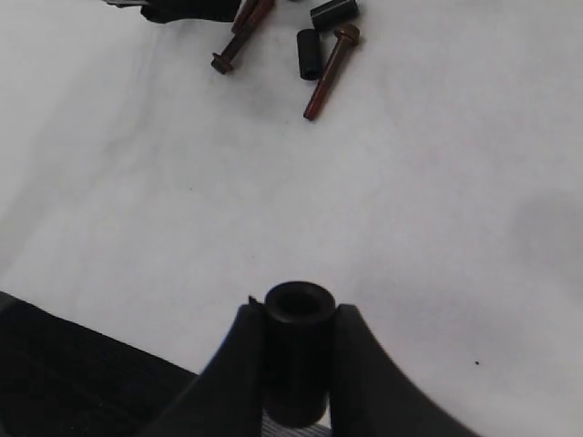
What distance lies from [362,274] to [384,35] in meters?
0.178

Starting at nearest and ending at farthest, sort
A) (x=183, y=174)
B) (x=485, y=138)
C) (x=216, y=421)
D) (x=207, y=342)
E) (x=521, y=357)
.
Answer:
(x=216, y=421)
(x=521, y=357)
(x=485, y=138)
(x=207, y=342)
(x=183, y=174)

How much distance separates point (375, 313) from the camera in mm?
300

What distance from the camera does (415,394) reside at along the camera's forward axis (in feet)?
0.249

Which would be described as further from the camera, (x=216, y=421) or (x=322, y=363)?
(x=322, y=363)

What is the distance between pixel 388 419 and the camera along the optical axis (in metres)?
0.068

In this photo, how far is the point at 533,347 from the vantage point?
0.263 m

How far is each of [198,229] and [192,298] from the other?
0.179ft

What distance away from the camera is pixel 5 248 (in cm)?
44.8

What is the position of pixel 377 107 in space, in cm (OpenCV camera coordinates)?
(6.0, -6.7, 32.8)

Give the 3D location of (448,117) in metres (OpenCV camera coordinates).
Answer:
(0.104, -0.056, 0.307)

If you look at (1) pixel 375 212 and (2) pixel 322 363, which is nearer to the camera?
(2) pixel 322 363

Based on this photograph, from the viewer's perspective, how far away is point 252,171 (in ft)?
1.171

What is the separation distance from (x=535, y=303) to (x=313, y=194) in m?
0.158

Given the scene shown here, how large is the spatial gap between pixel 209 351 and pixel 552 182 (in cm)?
26.4

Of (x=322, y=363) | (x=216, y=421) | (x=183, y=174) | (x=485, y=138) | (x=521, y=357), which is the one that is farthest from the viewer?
(x=183, y=174)

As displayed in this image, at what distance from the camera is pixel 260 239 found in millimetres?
343

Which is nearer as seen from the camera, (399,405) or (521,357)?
(399,405)

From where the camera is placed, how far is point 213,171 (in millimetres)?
371

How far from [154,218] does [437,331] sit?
24.3 cm

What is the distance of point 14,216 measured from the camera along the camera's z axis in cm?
45.2

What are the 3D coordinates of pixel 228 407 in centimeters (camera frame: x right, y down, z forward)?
(-1.1, 3.3, 7.2)

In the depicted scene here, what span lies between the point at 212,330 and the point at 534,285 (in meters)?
0.224
